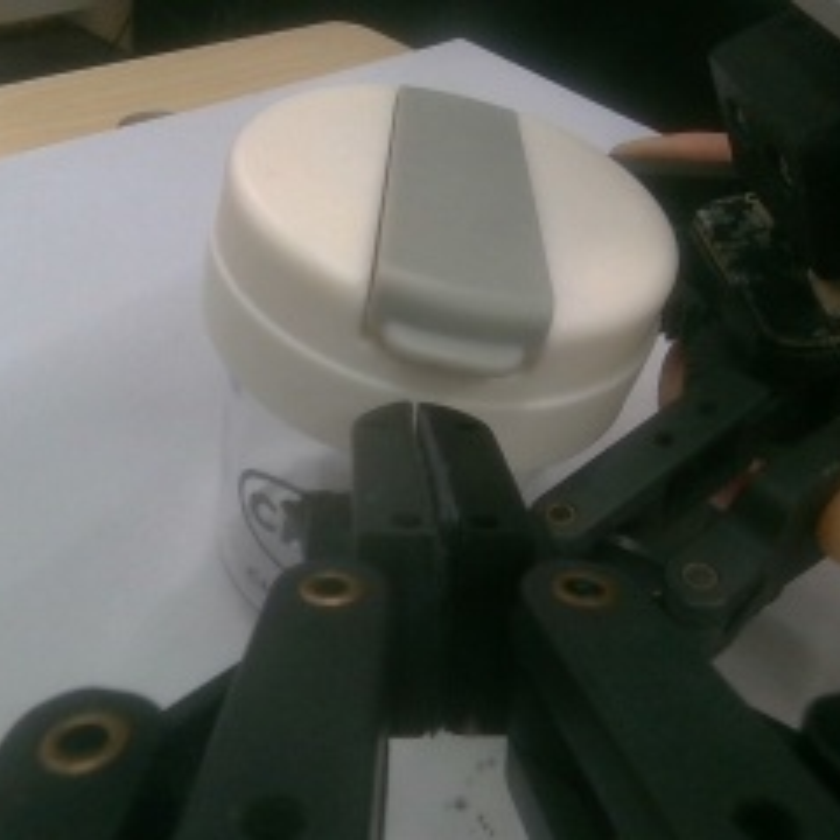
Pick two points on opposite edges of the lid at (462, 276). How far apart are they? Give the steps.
Actual span ≈ 7.2 cm
Edges: (210, 248), (662, 300)
Span in the image = √((662 - 210)² + (300 - 248)²) = 455 px
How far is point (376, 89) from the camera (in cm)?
15.1
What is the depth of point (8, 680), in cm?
17.0
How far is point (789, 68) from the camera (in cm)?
11.5
